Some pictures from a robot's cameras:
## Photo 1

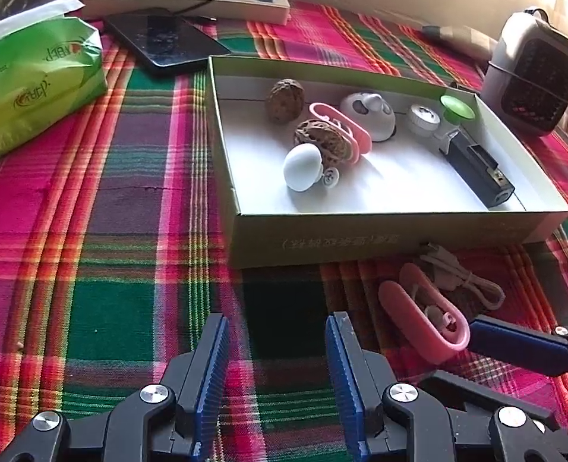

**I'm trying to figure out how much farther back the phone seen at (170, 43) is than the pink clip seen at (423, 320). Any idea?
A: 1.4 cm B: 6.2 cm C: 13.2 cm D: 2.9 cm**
C

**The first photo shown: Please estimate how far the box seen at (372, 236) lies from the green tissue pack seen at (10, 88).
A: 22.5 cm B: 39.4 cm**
A

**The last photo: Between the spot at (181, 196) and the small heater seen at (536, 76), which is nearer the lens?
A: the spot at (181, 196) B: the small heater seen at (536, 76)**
A

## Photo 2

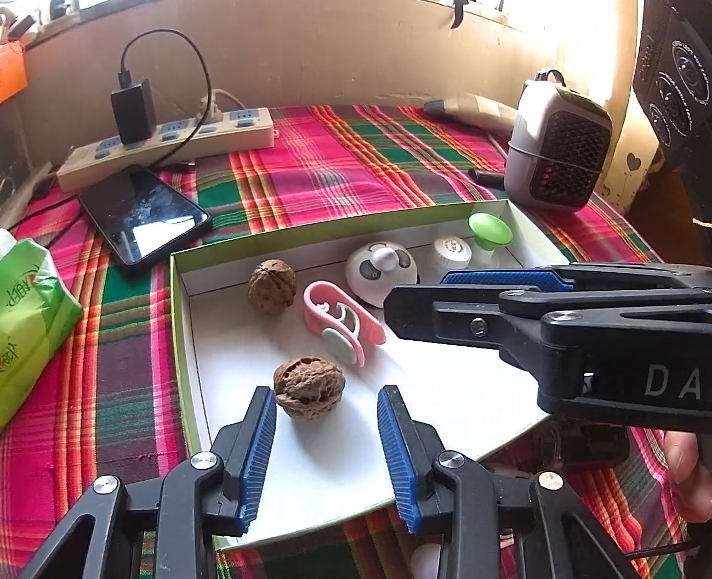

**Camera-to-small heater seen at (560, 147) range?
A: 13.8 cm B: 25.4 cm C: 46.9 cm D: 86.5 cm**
B

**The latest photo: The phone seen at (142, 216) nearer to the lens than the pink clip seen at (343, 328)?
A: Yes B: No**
B

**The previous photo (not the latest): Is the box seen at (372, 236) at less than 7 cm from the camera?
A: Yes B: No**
B

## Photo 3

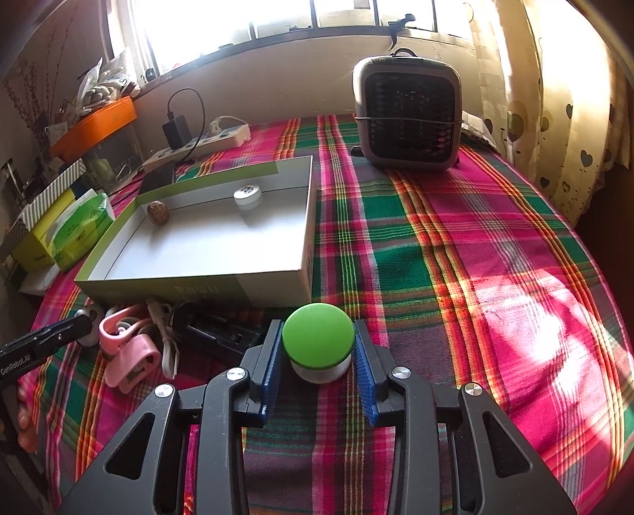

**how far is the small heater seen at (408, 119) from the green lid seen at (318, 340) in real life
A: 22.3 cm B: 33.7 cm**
A

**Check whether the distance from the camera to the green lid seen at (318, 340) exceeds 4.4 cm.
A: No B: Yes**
B

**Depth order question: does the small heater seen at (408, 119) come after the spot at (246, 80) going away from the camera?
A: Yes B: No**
B

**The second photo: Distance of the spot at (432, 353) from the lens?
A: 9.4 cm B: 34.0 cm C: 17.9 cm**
C

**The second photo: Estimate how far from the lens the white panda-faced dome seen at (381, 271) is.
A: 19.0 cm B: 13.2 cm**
A

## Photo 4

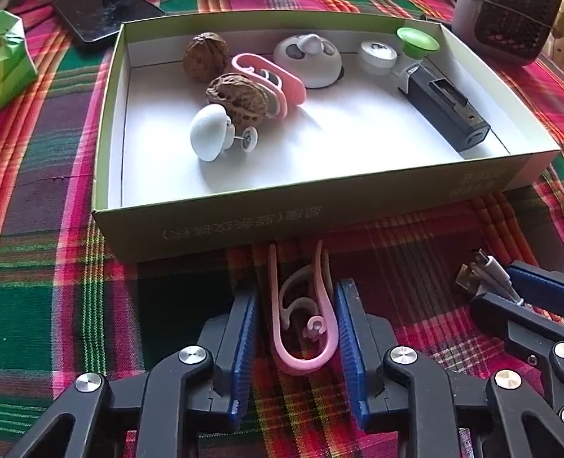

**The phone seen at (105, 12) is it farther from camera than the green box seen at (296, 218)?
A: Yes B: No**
A

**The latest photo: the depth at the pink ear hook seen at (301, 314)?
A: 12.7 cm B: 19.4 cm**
A

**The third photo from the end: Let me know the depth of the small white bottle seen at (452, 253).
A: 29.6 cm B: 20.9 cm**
B

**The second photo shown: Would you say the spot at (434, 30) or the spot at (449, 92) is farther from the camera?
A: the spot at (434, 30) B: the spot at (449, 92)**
B

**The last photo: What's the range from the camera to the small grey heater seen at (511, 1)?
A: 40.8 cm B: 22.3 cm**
B

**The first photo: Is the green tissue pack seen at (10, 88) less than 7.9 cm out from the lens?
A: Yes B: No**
B

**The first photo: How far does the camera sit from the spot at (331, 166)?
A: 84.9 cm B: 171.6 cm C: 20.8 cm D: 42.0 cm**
C

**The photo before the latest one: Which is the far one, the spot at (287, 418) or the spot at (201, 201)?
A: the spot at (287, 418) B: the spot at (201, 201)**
B

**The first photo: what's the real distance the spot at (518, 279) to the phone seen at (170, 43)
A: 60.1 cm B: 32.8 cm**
B

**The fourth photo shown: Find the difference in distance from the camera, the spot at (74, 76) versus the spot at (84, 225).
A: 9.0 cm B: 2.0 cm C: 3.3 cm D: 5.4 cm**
D

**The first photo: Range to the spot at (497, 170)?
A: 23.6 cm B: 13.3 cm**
A

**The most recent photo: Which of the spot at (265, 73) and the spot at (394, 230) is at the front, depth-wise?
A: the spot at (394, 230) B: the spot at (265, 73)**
A

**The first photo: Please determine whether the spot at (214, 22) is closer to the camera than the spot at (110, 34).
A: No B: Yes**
A

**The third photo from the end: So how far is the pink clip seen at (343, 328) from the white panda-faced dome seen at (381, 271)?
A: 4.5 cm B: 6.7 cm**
A

